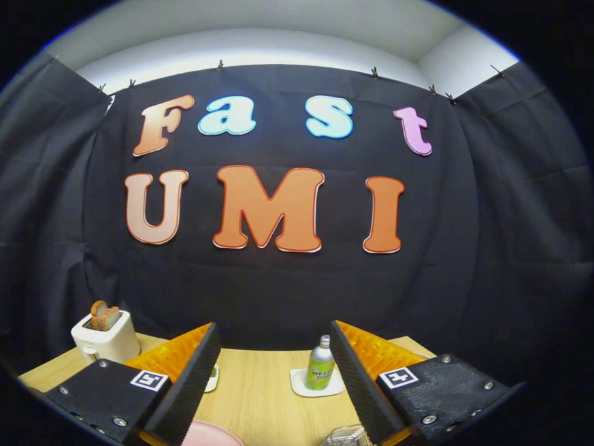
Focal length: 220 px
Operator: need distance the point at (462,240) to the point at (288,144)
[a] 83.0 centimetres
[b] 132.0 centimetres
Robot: a
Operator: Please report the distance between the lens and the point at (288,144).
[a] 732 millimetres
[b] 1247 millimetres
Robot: a
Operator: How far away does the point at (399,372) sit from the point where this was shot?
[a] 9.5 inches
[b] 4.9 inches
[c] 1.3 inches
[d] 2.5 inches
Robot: d
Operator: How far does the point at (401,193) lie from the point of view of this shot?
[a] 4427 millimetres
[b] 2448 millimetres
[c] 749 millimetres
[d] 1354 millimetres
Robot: c
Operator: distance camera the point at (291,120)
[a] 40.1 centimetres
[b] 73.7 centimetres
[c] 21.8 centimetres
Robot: b
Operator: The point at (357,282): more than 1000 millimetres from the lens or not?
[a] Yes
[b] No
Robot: b
